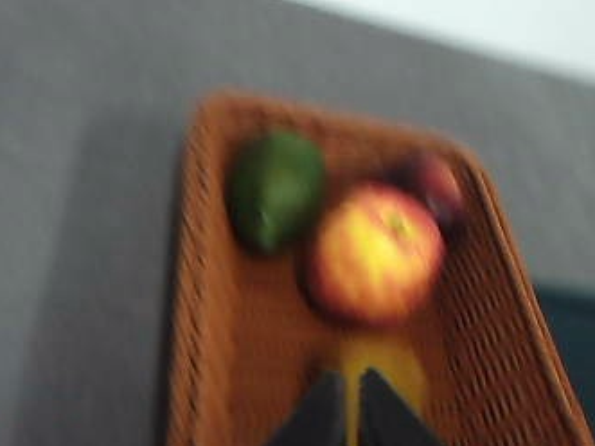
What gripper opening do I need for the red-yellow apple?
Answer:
0.070 m
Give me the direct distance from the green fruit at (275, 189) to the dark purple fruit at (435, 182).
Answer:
0.096 m
